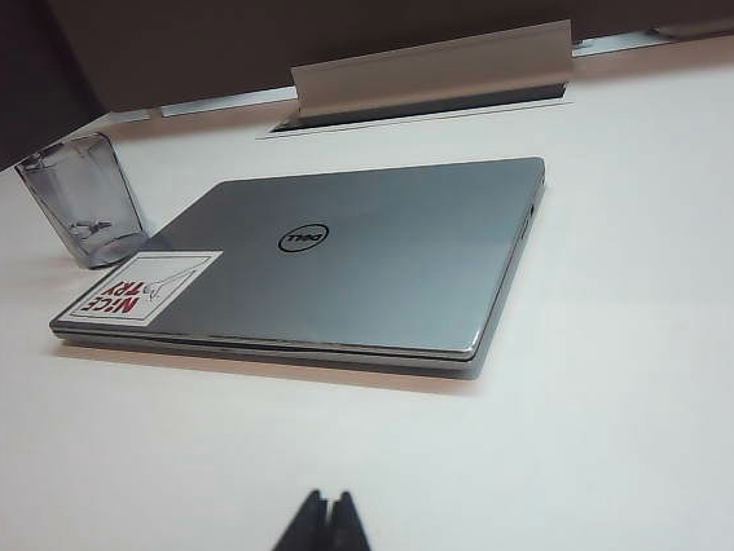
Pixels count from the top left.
Input: is pixel (568, 322) nearer to camera compared to pixel (377, 199)
Output: yes
Input: From the camera, how far is pixel (184, 243) in cm?
Output: 49.2
Input: depth of pixel (206, 484)
Give it in cm.
Output: 29.0
Input: Does pixel (431, 153) sit beyond the 30 cm mark from the camera?
Output: yes
